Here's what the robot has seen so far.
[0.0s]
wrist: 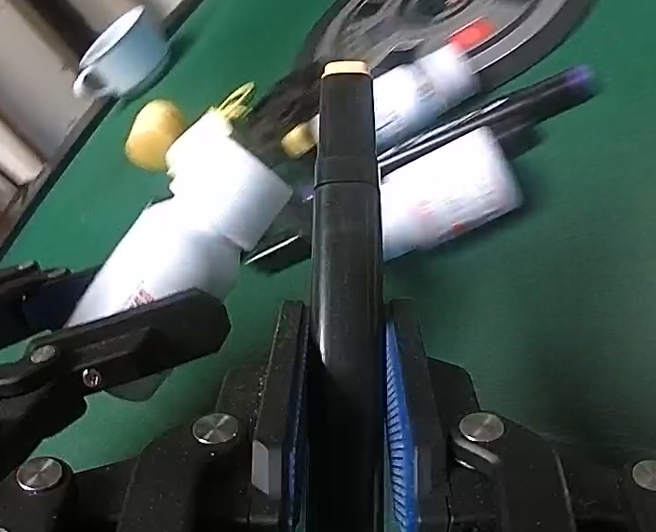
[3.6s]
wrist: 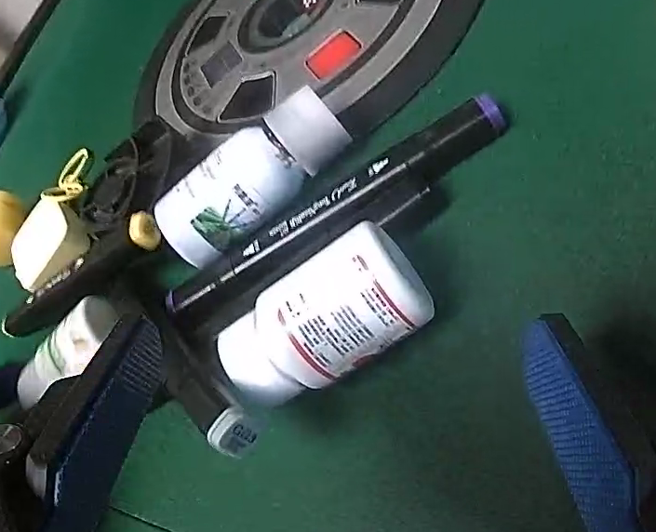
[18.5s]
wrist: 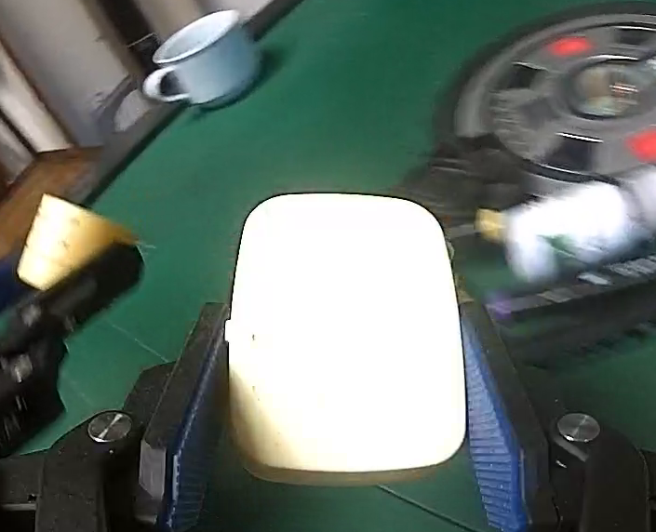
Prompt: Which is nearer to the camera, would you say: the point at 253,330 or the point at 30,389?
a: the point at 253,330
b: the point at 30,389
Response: a: the point at 253,330

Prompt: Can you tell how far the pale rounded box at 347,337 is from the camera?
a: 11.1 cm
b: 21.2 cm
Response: a: 11.1 cm

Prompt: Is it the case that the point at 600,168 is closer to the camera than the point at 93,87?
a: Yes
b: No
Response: a: Yes

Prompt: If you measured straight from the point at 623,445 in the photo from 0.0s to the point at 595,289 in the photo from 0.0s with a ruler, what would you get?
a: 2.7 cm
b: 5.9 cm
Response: b: 5.9 cm

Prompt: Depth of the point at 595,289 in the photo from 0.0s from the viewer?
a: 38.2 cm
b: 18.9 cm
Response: b: 18.9 cm

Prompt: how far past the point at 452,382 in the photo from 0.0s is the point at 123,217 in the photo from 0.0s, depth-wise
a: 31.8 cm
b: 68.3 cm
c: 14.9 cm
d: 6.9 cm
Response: a: 31.8 cm

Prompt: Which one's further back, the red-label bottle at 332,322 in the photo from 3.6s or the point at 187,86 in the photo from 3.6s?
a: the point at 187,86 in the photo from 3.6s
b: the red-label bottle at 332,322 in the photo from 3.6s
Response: a: the point at 187,86 in the photo from 3.6s

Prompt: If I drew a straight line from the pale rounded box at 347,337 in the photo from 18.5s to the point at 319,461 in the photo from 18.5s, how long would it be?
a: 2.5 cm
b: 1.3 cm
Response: a: 2.5 cm

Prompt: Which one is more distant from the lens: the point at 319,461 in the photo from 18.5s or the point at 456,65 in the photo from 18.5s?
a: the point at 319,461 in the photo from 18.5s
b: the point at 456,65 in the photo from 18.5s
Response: b: the point at 456,65 in the photo from 18.5s

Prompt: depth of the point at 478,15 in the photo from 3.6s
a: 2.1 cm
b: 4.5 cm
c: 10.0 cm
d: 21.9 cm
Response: d: 21.9 cm

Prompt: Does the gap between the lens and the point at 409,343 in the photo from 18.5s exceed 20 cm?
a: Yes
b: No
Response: b: No

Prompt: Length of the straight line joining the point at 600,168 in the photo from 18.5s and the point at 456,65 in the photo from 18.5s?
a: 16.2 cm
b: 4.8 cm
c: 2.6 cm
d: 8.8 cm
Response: a: 16.2 cm

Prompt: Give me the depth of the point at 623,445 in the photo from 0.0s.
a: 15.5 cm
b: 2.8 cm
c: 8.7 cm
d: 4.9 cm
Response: a: 15.5 cm

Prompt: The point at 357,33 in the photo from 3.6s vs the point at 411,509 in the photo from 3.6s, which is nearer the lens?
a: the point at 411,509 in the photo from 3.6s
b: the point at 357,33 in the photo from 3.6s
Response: a: the point at 411,509 in the photo from 3.6s

